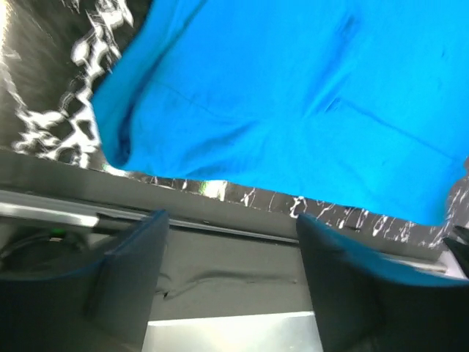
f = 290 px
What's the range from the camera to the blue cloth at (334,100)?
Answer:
0.320 m
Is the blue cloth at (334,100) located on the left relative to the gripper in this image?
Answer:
no
